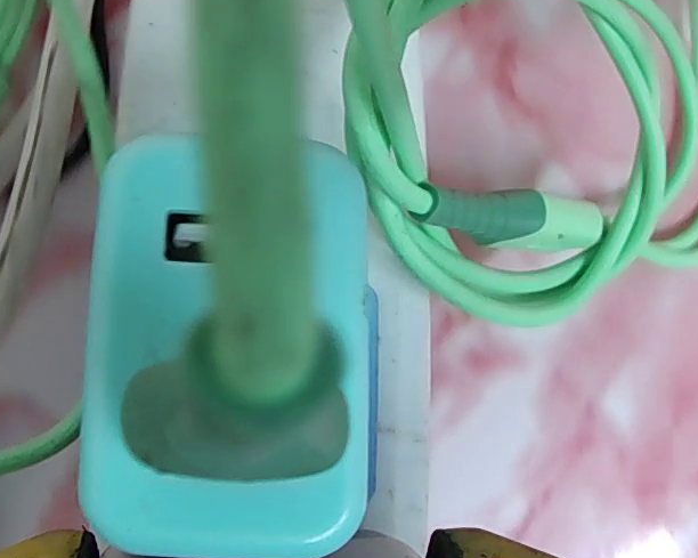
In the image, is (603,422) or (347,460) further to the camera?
(603,422)

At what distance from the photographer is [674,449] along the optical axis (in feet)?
0.509

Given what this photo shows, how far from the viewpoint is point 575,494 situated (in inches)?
5.87

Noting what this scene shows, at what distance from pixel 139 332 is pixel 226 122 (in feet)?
0.063

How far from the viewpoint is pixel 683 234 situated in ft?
0.535

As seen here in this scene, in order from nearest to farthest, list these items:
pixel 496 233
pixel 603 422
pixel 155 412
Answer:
pixel 155 412, pixel 496 233, pixel 603 422

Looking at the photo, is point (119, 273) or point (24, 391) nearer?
point (119, 273)

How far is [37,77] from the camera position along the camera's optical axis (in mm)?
137

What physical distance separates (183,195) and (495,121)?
0.107 metres

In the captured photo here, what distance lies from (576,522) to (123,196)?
4.75 inches

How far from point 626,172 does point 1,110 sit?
0.134 m

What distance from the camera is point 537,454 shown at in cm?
14.9

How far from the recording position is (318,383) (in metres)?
0.064

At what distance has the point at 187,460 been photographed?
0.062m

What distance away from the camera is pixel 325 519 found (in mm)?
64

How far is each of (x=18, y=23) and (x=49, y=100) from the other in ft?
0.067

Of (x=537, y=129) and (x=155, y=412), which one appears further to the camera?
(x=537, y=129)

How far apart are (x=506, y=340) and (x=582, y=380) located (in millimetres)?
19

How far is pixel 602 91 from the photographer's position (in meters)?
0.167

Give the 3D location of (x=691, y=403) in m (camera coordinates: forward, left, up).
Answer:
(0.158, -0.077, -0.029)

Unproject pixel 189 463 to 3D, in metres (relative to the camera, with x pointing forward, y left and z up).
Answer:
(0.062, 0.013, -0.016)

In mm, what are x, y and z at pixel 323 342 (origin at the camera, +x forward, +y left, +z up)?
(66, 2, -5)

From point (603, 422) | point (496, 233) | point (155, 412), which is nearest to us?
point (155, 412)
